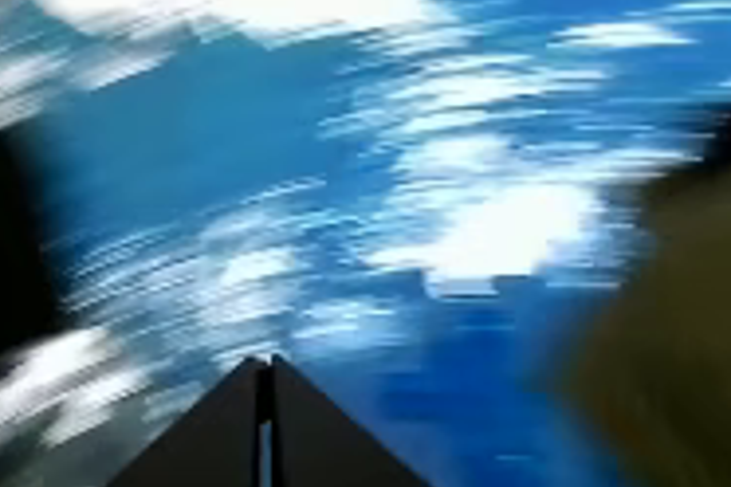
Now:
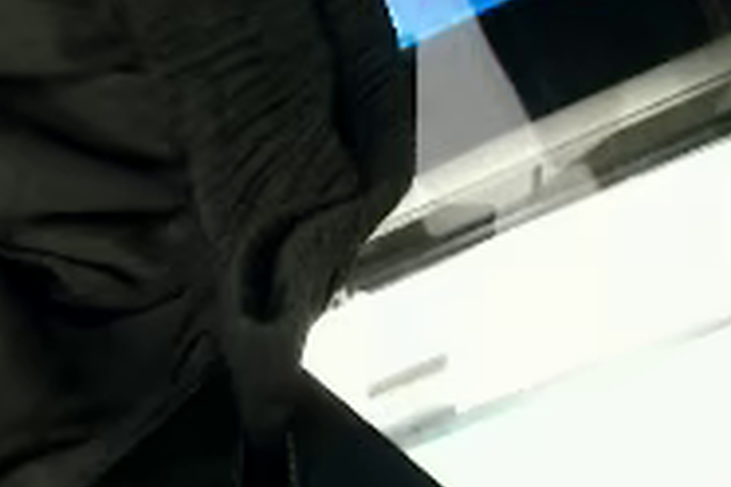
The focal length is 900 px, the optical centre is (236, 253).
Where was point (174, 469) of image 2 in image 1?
on the gripper
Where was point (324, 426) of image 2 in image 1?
on the gripper
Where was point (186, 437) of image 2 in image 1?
on the gripper
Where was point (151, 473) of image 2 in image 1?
on the gripper
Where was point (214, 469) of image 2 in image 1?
on the gripper
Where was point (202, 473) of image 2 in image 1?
on the gripper
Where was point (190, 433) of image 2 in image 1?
on the gripper
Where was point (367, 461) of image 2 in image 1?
on the gripper
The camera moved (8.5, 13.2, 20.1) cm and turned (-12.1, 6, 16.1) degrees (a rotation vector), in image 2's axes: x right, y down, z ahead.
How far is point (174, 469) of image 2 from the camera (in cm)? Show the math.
In image 1: it moves with the camera, so can't triangulate
Depth by eye: about 11.6 cm
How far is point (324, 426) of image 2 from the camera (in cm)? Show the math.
In image 1: it moves with the camera, so can't triangulate
Depth by eye: about 12.9 cm
